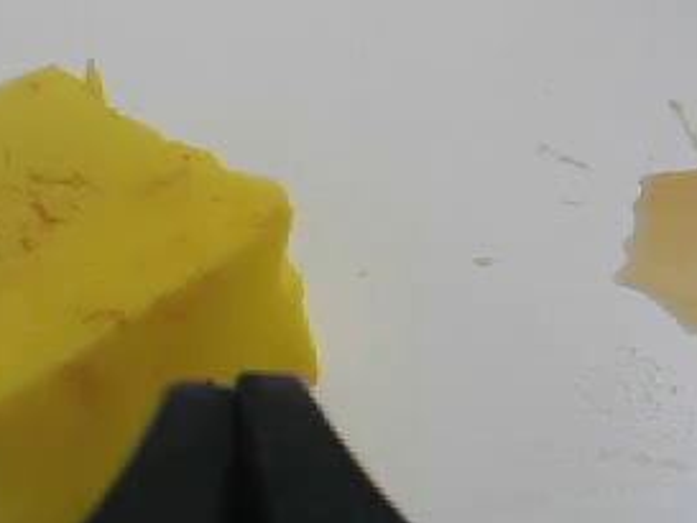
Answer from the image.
- Please compute the straight-line distance between the spot at pixel column 98, row 141 and the yellow sponge near column 52, row 297.
[A] 1.3 cm [B] 2.2 cm [C] 6.6 cm [D] 3.8 cm
- [C] 6.6 cm
- Report the depth value at the spot at pixel column 59, row 394.
[A] 16.5 cm [B] 28.8 cm [C] 50.3 cm [D] 9.4 cm
- [B] 28.8 cm
- What is the true 3D distance from the spot at pixel column 537, row 241 to the spot at pixel column 631, row 264?
[A] 2.9 cm [B] 1.9 cm [C] 4.6 cm
- [A] 2.9 cm
